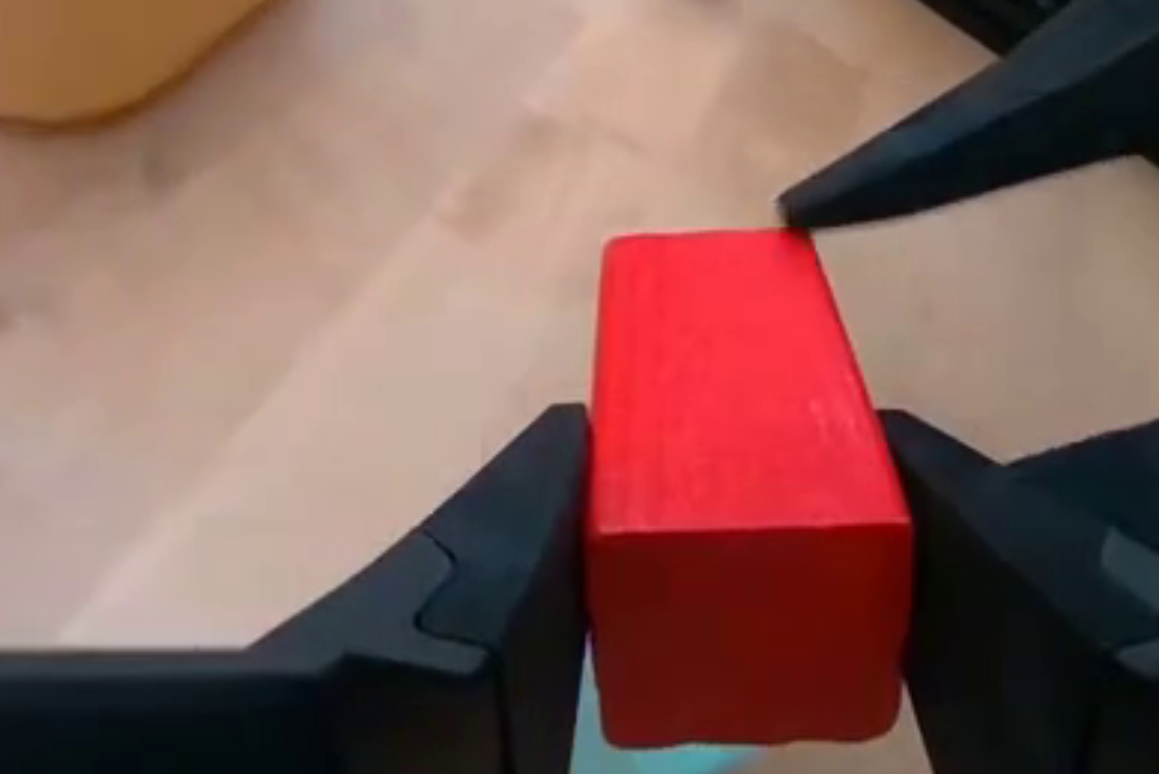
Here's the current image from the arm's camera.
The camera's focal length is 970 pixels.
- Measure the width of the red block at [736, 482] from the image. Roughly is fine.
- approx. 3 cm
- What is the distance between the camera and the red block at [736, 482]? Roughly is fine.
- approx. 9 cm
